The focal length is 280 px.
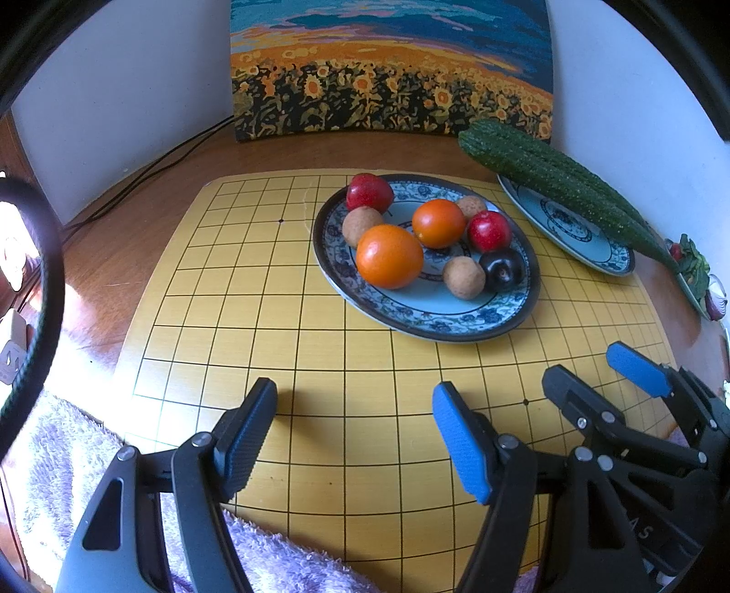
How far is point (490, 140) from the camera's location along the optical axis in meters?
0.192

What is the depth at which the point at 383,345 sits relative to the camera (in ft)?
0.455

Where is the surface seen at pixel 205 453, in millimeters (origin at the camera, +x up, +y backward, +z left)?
(-41, -64, 42)

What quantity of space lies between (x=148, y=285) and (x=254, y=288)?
0.085 meters

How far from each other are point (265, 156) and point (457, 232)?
0.755 feet

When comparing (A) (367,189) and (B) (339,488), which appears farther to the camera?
(A) (367,189)

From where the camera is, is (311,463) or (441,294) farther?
(441,294)

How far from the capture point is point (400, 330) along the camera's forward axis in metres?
0.125

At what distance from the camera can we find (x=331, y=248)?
16.1 cm

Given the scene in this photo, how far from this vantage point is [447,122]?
307 millimetres

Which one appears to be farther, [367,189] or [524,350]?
[367,189]

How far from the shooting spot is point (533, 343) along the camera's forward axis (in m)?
0.140

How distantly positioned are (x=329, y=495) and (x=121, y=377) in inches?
5.30

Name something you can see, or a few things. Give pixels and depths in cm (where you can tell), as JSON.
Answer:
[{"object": "dark plum", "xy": [503, 269], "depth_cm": 13.8}, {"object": "blue-patterned plate", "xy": [438, 319], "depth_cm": 14.1}, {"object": "lilac towel", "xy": [68, 456]}, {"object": "sunflower painting", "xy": [388, 69]}, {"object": "yellow grid board", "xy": [320, 347], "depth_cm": 13.7}]

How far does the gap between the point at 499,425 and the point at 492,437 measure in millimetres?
55

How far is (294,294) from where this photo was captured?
154 mm

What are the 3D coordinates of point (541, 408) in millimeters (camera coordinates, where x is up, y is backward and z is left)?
(-53, -118, -101)

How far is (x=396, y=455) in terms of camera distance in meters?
0.108
